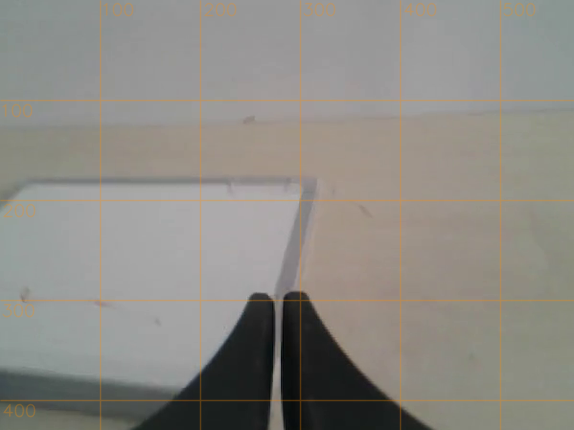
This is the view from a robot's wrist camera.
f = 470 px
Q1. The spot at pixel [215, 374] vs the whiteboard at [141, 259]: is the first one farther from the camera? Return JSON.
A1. {"value": false}

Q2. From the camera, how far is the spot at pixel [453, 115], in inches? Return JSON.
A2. {"value_in": 26.5}

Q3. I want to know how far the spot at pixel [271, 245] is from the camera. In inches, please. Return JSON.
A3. {"value_in": 18.6}

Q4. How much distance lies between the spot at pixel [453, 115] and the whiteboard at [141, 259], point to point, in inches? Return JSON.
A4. {"value_in": 18.4}

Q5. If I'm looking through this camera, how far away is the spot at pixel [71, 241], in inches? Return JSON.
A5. {"value_in": 20.5}

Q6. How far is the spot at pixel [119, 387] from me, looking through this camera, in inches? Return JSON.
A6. {"value_in": 13.4}

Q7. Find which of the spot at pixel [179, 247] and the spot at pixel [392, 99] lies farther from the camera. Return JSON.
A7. {"value": "spot at pixel [392, 99]"}

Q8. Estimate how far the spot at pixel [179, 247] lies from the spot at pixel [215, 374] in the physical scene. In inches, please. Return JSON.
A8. {"value_in": 16.6}

